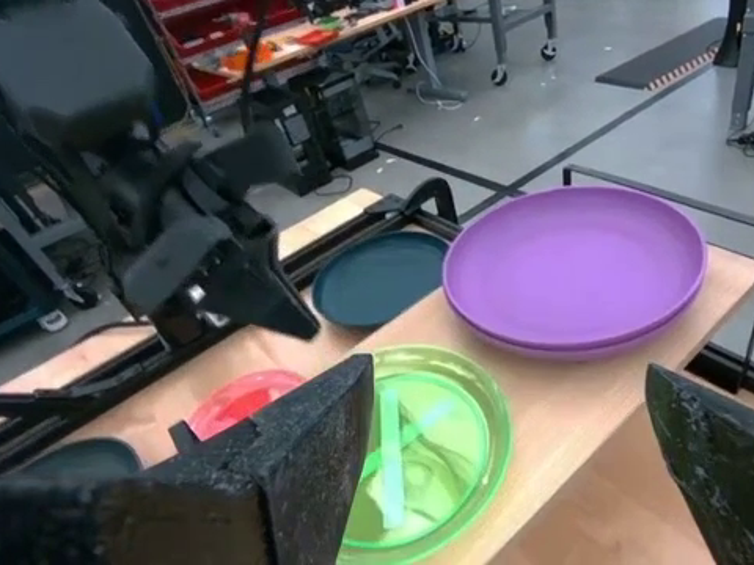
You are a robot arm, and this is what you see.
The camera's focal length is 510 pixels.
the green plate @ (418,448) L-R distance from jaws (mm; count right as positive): -33
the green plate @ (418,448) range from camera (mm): 326
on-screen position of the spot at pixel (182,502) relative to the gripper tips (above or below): below
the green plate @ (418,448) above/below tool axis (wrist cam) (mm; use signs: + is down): +156
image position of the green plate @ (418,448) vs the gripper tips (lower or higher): lower
